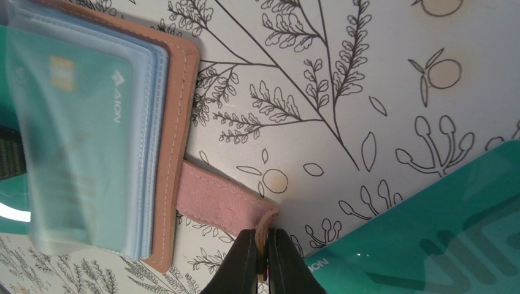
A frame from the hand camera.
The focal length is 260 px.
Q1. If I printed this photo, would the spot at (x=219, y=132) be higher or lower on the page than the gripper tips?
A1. higher

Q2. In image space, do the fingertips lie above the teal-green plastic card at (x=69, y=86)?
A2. no

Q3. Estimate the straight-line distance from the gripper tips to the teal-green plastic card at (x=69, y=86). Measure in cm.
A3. 9.1 cm

